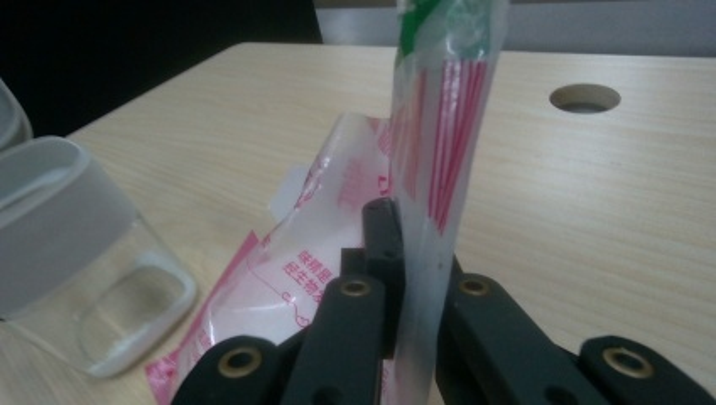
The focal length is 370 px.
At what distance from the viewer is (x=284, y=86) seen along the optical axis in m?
0.446

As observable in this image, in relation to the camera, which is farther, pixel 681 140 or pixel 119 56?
pixel 119 56

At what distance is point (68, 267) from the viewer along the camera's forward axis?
159 mm

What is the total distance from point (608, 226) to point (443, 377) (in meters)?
0.180

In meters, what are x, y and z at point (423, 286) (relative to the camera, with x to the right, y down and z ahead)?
(0.013, 0.017, 0.074)

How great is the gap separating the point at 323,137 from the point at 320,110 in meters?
0.055

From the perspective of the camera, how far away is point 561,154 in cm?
25.3

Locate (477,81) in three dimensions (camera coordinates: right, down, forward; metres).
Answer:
(0.020, -0.021, 0.062)

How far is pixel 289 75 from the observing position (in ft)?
1.539

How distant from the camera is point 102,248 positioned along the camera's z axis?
0.168 metres

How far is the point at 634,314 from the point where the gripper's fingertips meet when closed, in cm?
13.5

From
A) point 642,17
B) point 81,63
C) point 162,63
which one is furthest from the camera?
point 642,17

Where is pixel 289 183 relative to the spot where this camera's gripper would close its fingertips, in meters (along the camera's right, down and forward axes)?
(-0.063, -0.022, 0.183)

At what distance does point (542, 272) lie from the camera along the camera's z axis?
19.0cm

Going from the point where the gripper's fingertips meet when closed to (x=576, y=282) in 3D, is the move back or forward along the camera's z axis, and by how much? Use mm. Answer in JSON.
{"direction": "forward", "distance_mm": 69}

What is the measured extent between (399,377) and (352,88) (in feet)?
1.177

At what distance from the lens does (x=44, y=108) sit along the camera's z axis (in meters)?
0.645

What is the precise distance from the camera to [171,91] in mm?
517

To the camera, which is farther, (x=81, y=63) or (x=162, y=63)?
(x=162, y=63)

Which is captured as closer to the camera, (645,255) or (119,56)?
(645,255)

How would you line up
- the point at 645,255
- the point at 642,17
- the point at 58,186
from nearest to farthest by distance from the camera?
1. the point at 58,186
2. the point at 645,255
3. the point at 642,17

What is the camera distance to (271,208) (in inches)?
10.95

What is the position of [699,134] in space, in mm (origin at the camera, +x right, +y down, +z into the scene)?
(224, -45, 239)

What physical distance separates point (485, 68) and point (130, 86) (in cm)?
89.0

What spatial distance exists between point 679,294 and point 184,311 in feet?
0.840

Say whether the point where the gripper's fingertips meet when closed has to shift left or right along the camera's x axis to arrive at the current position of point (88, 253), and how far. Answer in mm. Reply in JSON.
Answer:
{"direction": "left", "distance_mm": 129}

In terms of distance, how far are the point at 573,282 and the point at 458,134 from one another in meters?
0.156
